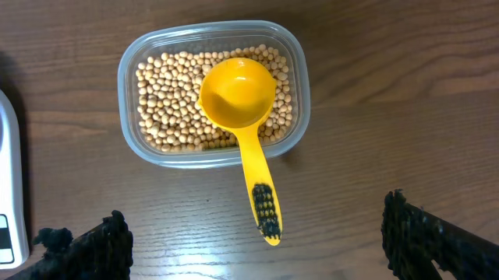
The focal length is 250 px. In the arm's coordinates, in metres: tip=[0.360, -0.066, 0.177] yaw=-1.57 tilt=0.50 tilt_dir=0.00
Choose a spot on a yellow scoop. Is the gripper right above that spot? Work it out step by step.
Yellow scoop: at (238, 86)
Where the gripper would land: (247, 191)
Error right in the image: about -0.008 m
Error up in the image: about 0.090 m
Image right, in the arm's axes = (cos(yaw), sin(yaw)) = (cos(-1.57), sin(-1.57)) = (0.001, -1.000)
Image up, in the arm's axes = (-sin(yaw), cos(yaw)) = (1.000, 0.001)
Move = error right * image right + error up * image up = -0.008 * (0.001, -1.000) + 0.090 * (1.000, 0.001) = (0.090, 0.008) m
Target = tip + move = (0.360, -0.066) + (0.090, 0.008) = (0.450, -0.058) m
Distance to move = sqrt(0.090^2 + 0.008^2) = 0.090 m
Lined up (within 0.02 m)? 0.090 >= 0.02, so no
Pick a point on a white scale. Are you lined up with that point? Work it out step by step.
White scale: at (14, 250)
Where the gripper would land: (247, 191)
Error right in the image: about -0.249 m
Error up in the image: about -0.073 m
Image right, in the arm's axes = (cos(yaw), sin(yaw)) = (cos(-1.57), sin(-1.57)) = (0.001, -1.000)
Image up, in the arm's axes = (-sin(yaw), cos(yaw)) = (1.000, 0.001)
Move = error right * image right + error up * image up = -0.249 * (0.001, -1.000) + (-0.073) * (1.000, 0.001) = (-0.073, 0.249) m
Target = tip + move = (0.360, -0.066) + (-0.073, 0.249) = (0.287, 0.183) m
Distance to move = sqrt((-0.073)^2 + 0.249^2) = 0.259 m
Lined up (within 0.02 m)? 0.259 >= 0.02, so no
